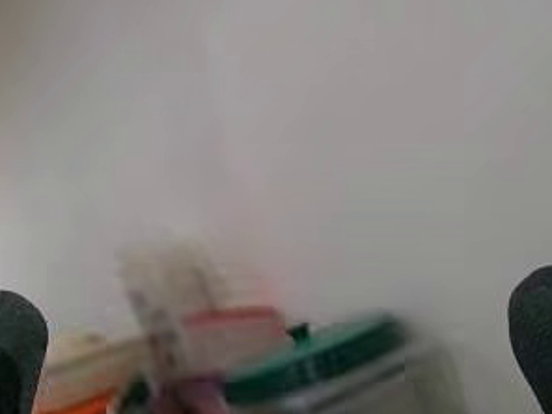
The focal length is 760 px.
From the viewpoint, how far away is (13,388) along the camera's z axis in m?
0.08

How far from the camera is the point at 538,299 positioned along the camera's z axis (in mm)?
98

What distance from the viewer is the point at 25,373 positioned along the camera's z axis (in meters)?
0.09

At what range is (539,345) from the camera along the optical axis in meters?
0.09

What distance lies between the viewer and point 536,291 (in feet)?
0.33

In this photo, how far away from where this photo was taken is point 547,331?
0.305 ft
